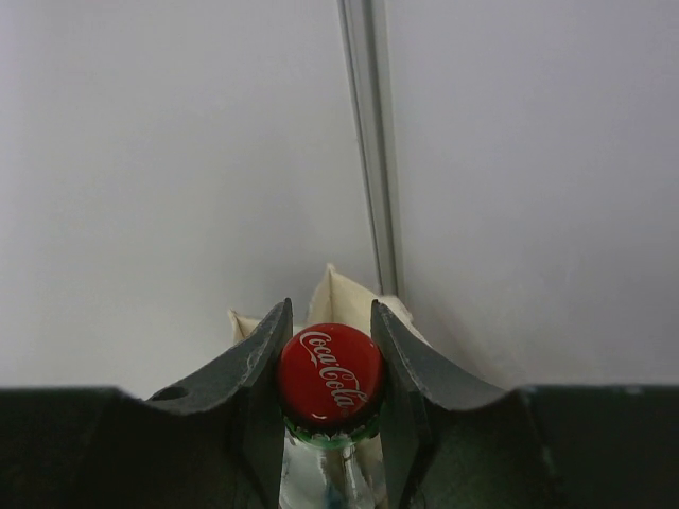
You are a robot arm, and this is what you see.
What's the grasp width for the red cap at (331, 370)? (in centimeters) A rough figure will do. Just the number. 2
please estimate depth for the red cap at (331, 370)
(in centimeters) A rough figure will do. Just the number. 10
